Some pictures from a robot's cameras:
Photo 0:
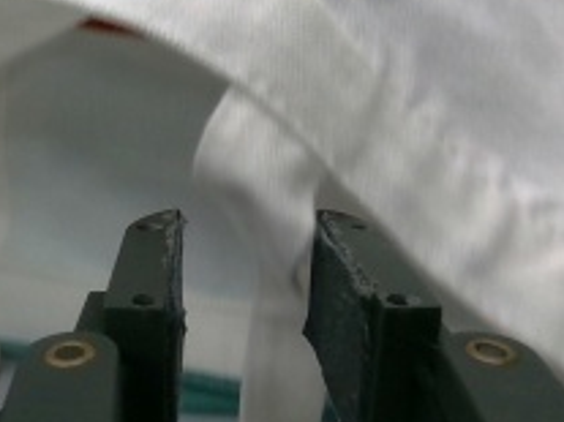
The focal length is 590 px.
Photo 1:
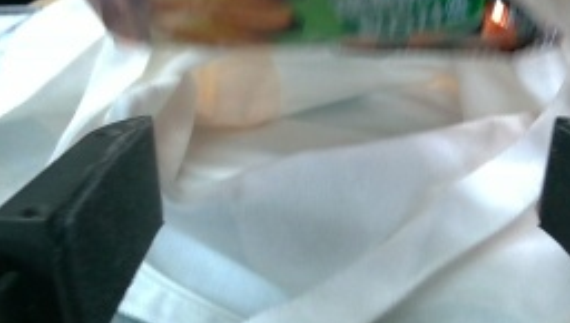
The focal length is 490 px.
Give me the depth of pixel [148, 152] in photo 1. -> 103 mm.
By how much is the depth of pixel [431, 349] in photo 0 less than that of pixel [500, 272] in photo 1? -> 96 mm.
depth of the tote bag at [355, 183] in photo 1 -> 184 mm.
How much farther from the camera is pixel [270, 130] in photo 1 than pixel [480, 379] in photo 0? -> 247 mm.
